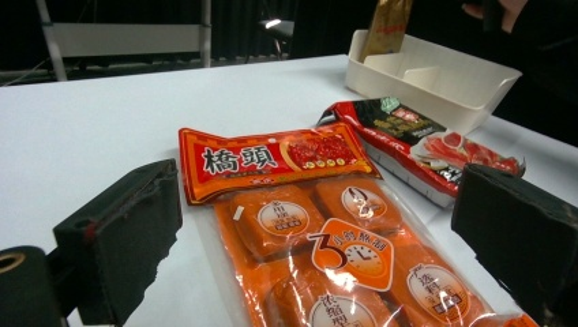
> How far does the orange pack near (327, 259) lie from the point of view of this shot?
18.1 centimeters.
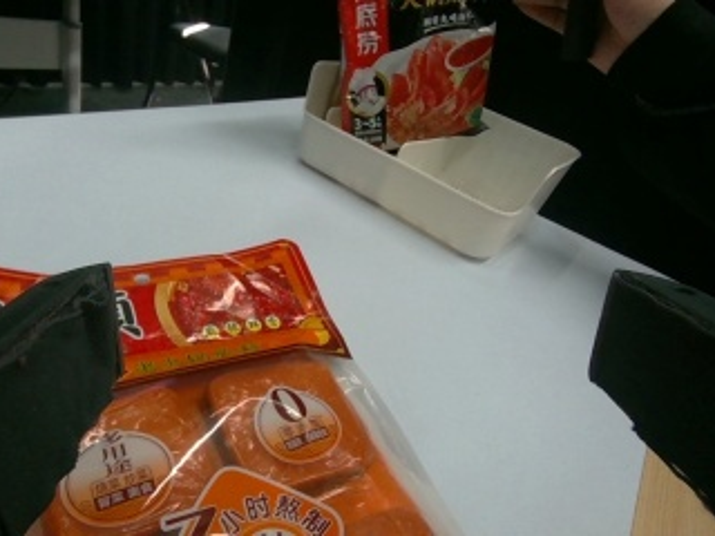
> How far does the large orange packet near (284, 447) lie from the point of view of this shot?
18.2 centimeters.
